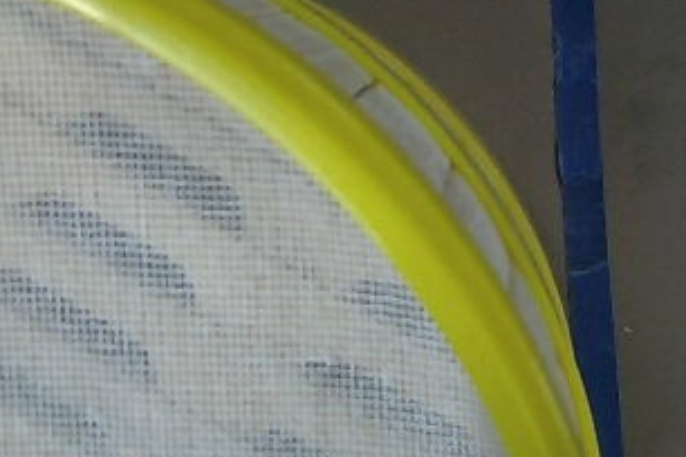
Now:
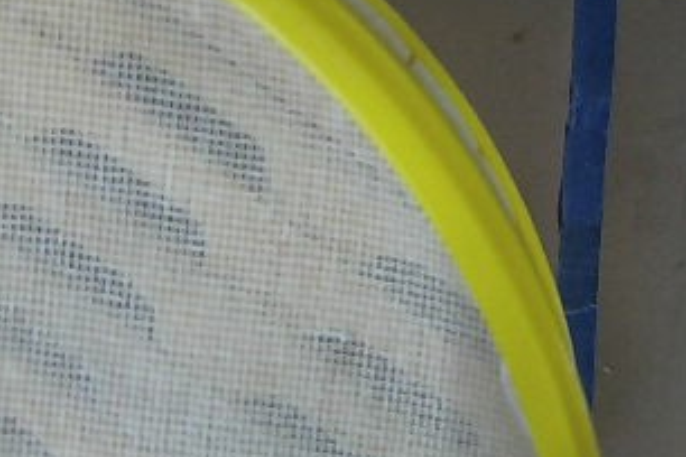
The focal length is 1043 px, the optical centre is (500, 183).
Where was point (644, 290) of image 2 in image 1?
[656, 242]
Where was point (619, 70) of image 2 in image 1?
[601, 15]
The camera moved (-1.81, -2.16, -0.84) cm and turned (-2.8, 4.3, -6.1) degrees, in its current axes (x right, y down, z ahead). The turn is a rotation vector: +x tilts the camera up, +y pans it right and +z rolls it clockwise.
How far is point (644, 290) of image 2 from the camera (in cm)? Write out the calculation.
Match in image 1: (656, 242)
Lens distortion: small
With the camera's turn undone = (656, 242) rotated by (2.8, -4.3, 6.1) degrees = (572, 203)
Shift in y = 203 − 290 = -87 px
Pixels from centre = 203 − 183 = 20 px
Depth = (focal length × move down − pixels from centre × move ahead) / shift = (1043 × (-2.16) − 20 × (-0.84)) / (-87) = (-2252.88 − (-16.8)) / (-87) = -2236.08 / (-87) = 25.7 cm
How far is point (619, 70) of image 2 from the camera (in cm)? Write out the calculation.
Match in image 1: (601, 15)
Lens distortion: small
With the camera's turn undone = (601, 15) rotated by (2.8, -4.3, 6.1) degrees = (543, -29)
Shift in y = -29 − 70 = -99 px
Pixels from centre = -29 − 183 = -212 px
Depth = (focal length × move down − pixels from centre × move ahead) / shift = (1043 × (-2.16) − (-212) × (-0.84)) / (-99) = (-2252.88 − 178.08) / (-99) = -2430.96 / (-99) = 24.6 cm
